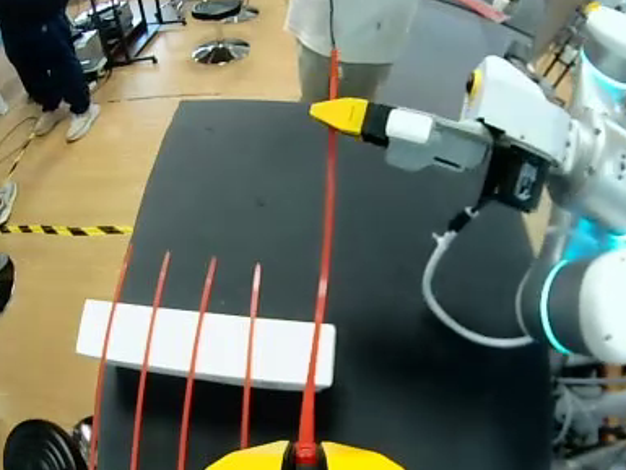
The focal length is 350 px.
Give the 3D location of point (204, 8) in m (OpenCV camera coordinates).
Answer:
(-0.632, -1.402, 1.684)

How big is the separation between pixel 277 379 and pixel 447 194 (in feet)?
1.48

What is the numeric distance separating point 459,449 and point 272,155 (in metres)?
0.55

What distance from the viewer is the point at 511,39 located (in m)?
1.22

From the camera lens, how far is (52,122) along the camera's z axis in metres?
1.66

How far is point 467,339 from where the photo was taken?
0.46 meters

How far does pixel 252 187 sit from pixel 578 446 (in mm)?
1369

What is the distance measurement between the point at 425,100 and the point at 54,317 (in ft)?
5.33

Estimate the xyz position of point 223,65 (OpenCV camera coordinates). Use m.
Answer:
(-0.562, -1.120, 2.000)

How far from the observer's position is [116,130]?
1649 mm

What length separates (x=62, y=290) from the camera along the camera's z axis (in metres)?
1.19

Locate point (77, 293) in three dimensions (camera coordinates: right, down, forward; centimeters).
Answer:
(-99.2, 20.3, 119.1)

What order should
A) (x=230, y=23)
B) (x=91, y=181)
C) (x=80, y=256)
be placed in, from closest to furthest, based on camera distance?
1. (x=80, y=256)
2. (x=91, y=181)
3. (x=230, y=23)

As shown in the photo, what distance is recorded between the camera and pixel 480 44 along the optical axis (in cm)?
114.7

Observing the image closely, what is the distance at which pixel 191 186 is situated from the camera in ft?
1.77

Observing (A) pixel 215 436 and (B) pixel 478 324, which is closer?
(A) pixel 215 436

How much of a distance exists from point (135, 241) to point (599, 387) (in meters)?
1.54

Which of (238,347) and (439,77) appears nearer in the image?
(238,347)

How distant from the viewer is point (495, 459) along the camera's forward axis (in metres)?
0.37

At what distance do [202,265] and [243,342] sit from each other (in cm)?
18.7

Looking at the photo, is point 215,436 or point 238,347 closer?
point 238,347

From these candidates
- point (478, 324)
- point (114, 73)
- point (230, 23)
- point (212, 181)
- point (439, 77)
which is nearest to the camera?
point (478, 324)

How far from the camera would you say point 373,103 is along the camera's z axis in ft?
0.78
